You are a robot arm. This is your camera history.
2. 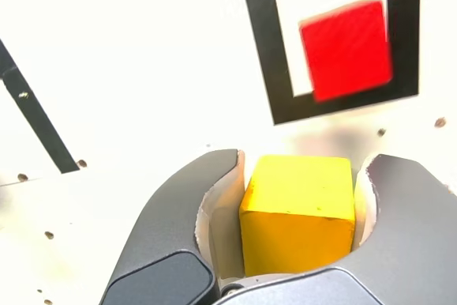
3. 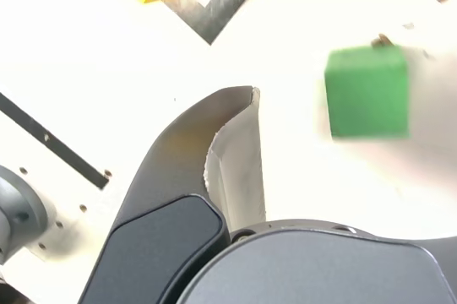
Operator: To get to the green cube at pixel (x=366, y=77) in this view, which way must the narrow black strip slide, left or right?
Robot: Right
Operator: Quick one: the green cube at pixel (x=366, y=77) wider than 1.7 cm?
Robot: Yes
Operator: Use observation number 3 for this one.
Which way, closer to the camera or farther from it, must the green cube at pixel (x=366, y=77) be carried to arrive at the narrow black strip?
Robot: Farther
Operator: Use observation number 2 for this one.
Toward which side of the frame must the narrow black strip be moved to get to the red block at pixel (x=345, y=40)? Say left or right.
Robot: Right
